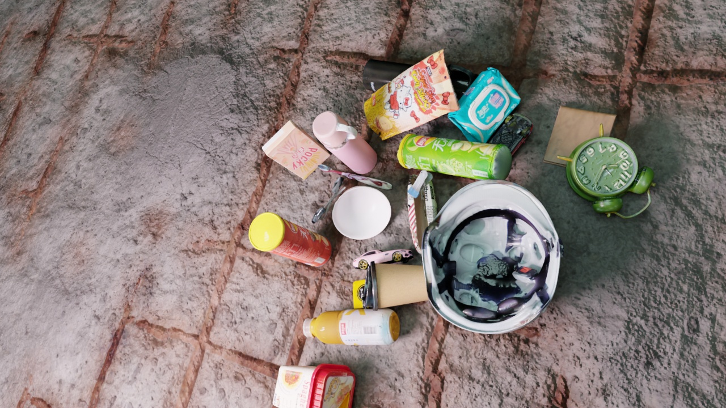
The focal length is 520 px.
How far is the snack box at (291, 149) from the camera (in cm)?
111.7
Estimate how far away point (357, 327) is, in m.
0.975
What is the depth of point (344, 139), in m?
1.013
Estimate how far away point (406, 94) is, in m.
1.010
